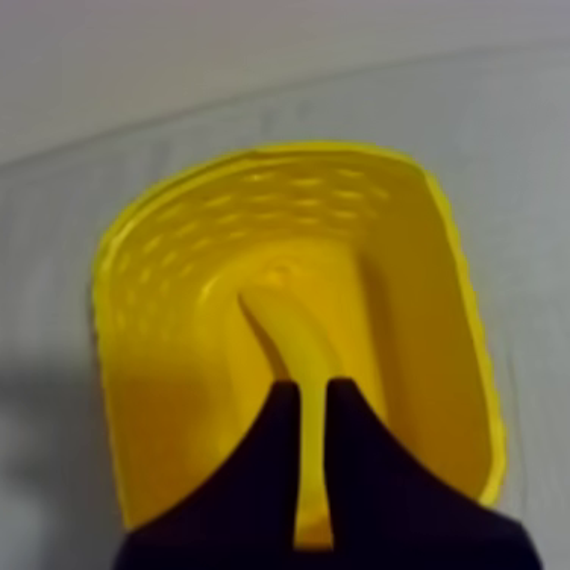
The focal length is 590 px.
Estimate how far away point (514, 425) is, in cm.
37.2
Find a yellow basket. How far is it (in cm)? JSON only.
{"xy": [287, 246], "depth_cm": 40.4}
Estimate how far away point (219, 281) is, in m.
0.402
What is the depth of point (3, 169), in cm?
45.6
